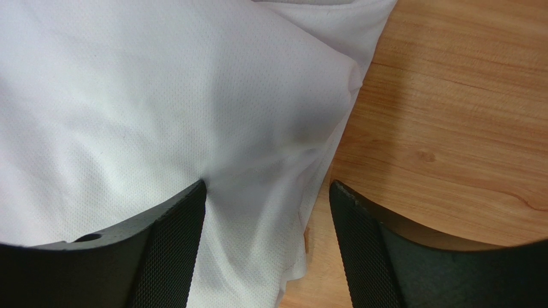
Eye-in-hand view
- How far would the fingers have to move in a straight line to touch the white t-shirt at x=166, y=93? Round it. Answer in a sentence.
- The white t-shirt sits 3 inches from the gripper's fingertips.
